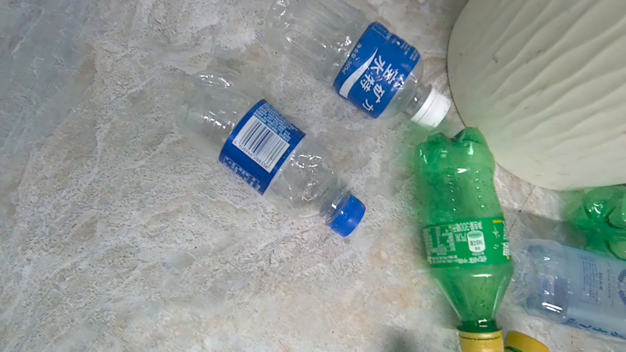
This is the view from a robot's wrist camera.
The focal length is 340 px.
Prompt: To move the green bottle at pixel [463, 230] toward the middle of the image, do I slide it left or right?
Response: left

Prompt: Want the green bottle at pixel [463, 230] farther from the image centre? Push it from which side, left or right?
Response: left

